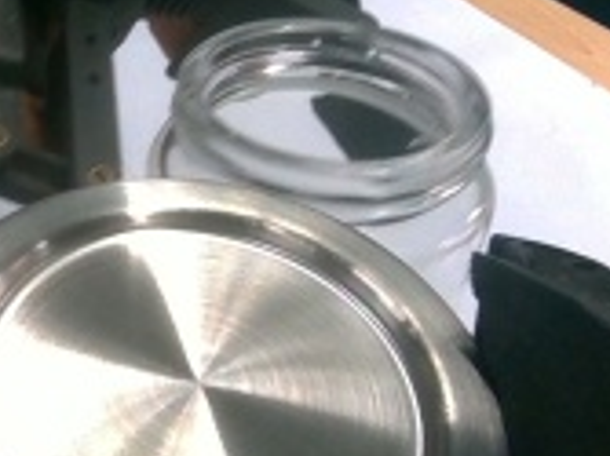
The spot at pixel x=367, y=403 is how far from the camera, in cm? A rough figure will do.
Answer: about 9 cm
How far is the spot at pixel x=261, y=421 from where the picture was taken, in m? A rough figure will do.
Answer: about 0.08 m
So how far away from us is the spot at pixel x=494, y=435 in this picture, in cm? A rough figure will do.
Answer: about 9 cm
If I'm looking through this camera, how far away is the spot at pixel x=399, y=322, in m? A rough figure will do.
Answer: about 0.10 m
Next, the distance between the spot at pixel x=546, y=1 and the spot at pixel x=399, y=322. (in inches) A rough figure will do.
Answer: about 25 in
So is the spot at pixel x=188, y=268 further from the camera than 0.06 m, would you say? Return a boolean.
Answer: true
